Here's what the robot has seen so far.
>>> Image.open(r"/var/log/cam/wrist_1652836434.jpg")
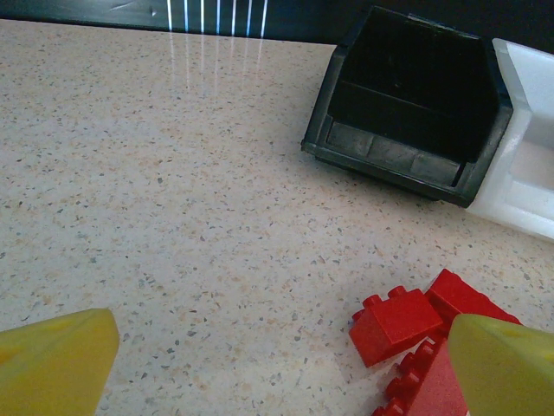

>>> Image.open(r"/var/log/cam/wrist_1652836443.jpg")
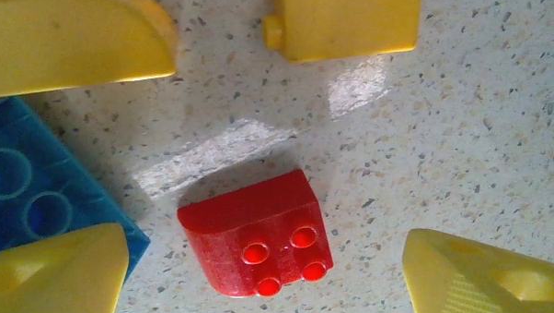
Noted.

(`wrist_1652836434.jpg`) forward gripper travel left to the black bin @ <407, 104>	29 cm
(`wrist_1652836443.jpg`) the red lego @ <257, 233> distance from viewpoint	11 cm
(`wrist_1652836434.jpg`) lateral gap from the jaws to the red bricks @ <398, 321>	right 5 cm
